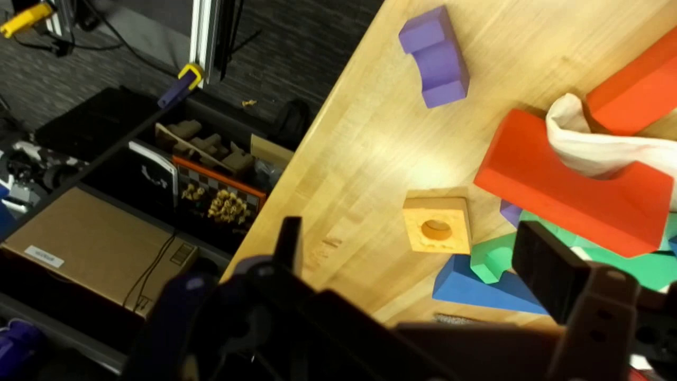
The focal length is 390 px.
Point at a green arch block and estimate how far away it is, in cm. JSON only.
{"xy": [491, 257], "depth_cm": 49.8}
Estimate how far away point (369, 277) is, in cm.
65.2
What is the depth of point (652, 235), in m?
0.324
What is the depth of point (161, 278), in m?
1.159
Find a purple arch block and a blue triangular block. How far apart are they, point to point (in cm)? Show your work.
Purple arch block: pixel (436, 58), depth ≈ 35.7 cm
Blue triangular block: pixel (481, 291), depth ≈ 52.3 cm
Difference in the image plane ≈ 27.7 cm
Depth difference = 52.3 - 35.7 = 16.6 cm
Straight-line distance = sqrt(difference in the image plane^2 + depth difference^2) = sqrt(27.7^2 + 16.6^2) = 32.3 cm
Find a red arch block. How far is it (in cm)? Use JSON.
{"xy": [572, 185], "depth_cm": 34.0}
